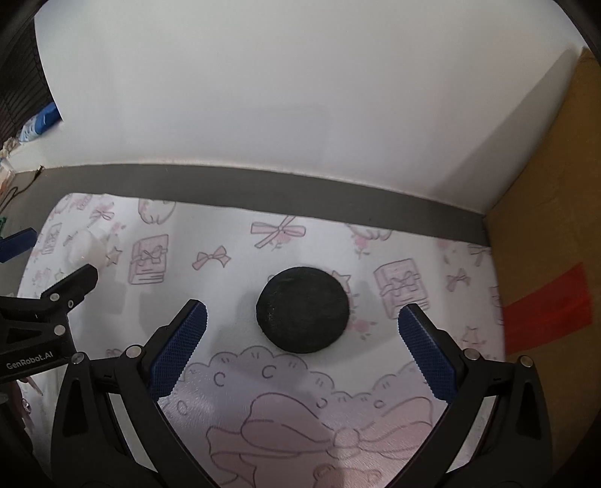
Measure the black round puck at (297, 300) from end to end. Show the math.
Real span: about 5.1 cm
Edges: (280, 272), (325, 347)
Span in pixels = sqrt((325 - 280)^2 + (347 - 272)^2) = 87 px
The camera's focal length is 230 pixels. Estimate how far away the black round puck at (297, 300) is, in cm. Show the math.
Depth = focal length * real span / span in pixels = 230 * 5.1 / 87 = 13.5 cm
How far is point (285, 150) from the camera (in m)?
0.182
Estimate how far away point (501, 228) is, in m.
0.154
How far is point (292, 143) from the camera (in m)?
0.175
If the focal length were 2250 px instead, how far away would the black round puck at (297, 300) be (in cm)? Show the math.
Depth = focal length * real span / span in pixels = 2250 * 5.1 / 87 = 131.9 cm
